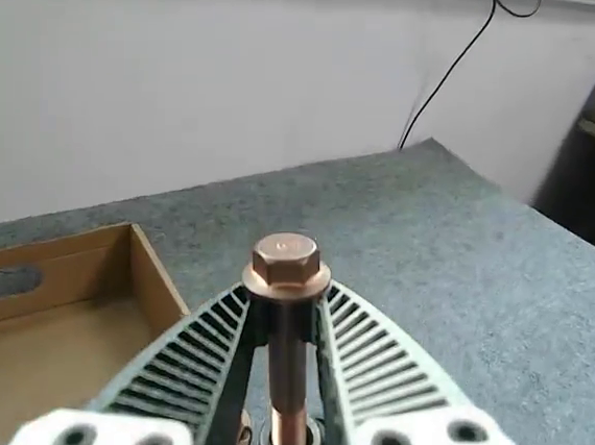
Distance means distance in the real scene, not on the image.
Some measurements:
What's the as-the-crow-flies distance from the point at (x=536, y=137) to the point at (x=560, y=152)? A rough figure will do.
Straight line: 165 millimetres.

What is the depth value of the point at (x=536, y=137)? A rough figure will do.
Depth: 1011 millimetres.

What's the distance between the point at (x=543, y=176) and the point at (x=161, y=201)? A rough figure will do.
Roughly 976 millimetres.

